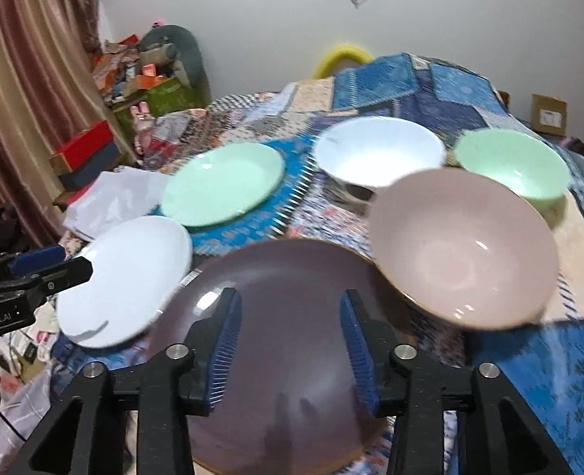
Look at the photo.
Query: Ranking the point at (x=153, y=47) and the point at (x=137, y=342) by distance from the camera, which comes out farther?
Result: The point at (x=153, y=47).
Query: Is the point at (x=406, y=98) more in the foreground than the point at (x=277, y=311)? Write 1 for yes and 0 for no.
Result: 0
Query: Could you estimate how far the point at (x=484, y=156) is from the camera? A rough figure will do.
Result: 30 cm.
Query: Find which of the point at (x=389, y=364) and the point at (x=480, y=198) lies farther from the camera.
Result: The point at (x=480, y=198).
